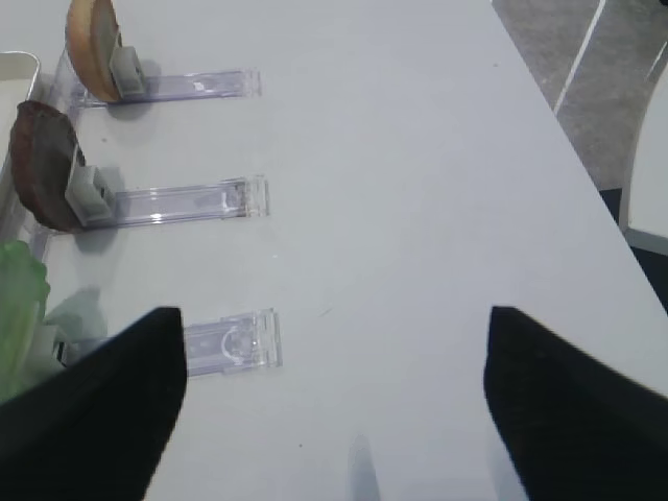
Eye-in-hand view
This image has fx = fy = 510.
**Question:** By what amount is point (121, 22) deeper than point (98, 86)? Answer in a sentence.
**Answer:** Point (121, 22) sits deeper in the scene than point (98, 86), by 13.0 centimeters.

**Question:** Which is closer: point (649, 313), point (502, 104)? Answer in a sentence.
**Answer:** Comparing point (649, 313) with point (502, 104), the nearer to the camera is point (649, 313).

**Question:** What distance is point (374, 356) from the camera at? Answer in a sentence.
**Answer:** The distance from the camera to point (374, 356) comes out to 33.4 centimeters.

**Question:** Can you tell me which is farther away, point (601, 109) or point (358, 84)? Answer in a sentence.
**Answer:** Of point (601, 109) and point (358, 84), the more distant from the viewpoint is point (601, 109).

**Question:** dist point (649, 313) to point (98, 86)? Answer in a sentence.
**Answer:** The actual distance between point (649, 313) and point (98, 86) is close to 46.0 centimeters.

